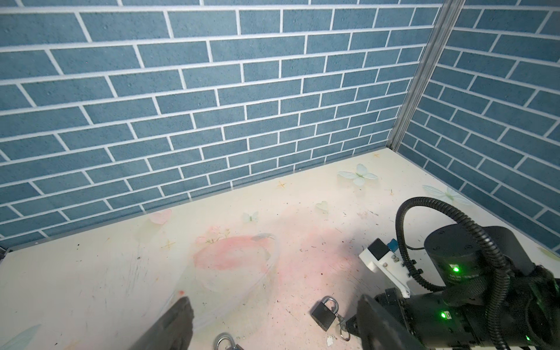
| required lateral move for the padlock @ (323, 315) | right |
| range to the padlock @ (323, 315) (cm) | 34 |
